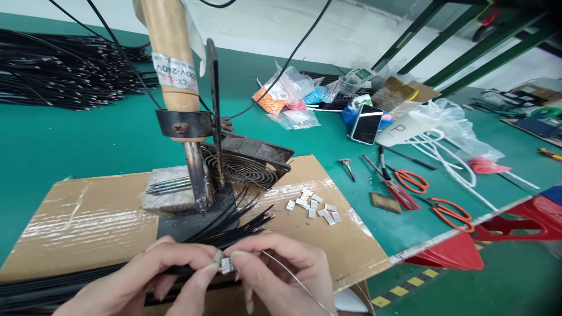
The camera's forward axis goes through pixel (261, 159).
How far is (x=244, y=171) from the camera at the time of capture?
207mm

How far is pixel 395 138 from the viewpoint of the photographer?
1.321 feet

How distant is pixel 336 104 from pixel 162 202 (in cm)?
61.4

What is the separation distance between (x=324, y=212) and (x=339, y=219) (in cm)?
2.8

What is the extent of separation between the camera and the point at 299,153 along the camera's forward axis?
1.144 feet

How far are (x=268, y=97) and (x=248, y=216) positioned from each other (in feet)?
1.342

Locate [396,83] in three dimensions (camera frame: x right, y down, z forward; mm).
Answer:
(454, -338, 468)

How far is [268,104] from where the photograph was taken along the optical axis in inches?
16.44

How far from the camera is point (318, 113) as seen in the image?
49.6 centimetres

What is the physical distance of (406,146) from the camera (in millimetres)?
477

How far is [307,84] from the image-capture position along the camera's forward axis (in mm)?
405

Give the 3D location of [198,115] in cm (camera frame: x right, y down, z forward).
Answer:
(-4.0, -3.7, 8.8)

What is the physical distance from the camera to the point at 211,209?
22.5cm

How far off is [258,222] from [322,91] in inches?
21.82

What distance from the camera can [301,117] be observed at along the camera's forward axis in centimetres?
45.2

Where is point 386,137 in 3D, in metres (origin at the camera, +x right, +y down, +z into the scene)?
(0.376, -0.086, 0.420)
